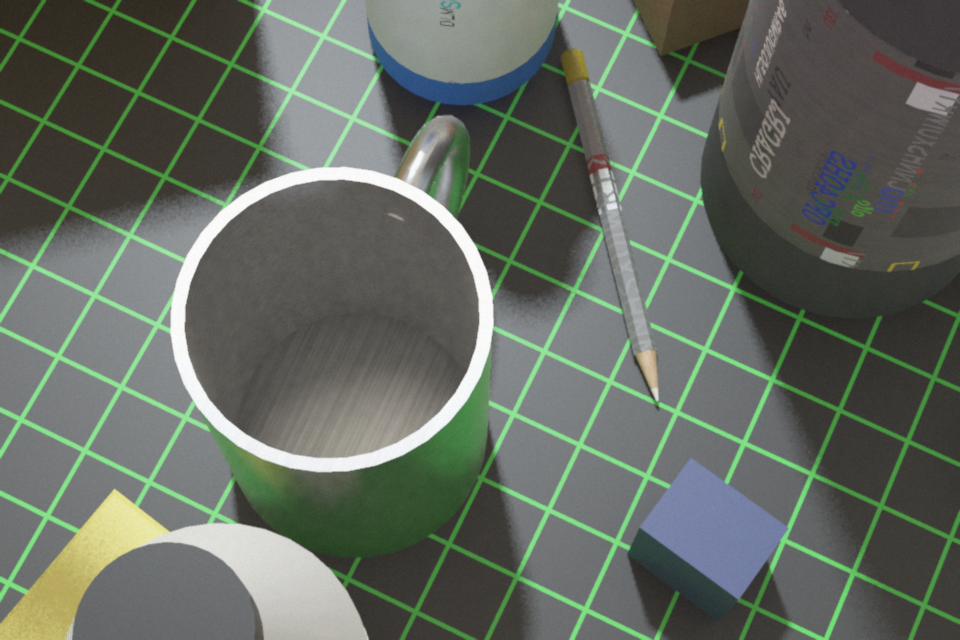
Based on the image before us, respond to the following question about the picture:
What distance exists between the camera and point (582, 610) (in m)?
0.477

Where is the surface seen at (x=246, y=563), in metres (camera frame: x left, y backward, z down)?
(0.044, -0.319, 0.046)

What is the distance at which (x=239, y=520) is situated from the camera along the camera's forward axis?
0.484 meters

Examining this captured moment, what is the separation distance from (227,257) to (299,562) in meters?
0.108

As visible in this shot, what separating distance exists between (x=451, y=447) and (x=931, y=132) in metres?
0.135

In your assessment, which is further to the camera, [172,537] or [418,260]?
[418,260]

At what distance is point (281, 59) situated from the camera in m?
0.532

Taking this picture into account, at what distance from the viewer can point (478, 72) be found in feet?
1.663

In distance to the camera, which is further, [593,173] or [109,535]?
[593,173]

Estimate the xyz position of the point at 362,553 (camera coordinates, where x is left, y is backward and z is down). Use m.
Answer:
(0.033, -0.476, 0.065)

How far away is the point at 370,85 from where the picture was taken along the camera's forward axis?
0.529 m

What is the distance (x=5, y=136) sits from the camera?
0.522 m

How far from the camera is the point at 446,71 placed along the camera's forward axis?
0.506 meters

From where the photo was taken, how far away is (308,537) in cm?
46.3

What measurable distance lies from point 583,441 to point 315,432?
0.077m

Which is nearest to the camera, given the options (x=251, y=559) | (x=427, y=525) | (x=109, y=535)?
(x=251, y=559)

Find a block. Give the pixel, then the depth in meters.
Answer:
[706, 540], 0.446 meters

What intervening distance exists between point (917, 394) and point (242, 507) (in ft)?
0.653
